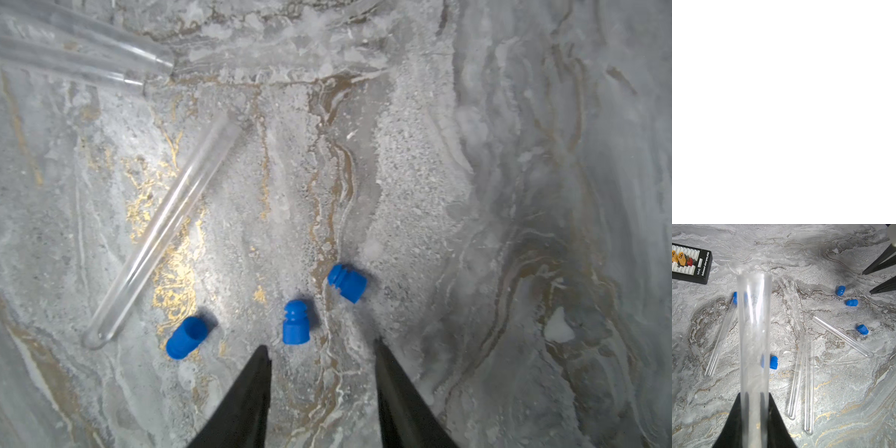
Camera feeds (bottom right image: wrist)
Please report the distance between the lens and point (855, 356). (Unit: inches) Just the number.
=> 12.5
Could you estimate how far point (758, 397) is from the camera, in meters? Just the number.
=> 0.080
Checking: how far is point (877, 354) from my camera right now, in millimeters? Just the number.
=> 342
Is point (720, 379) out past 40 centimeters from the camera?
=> No
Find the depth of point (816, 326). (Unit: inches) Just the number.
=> 11.9
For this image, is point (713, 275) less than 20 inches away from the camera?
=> Yes
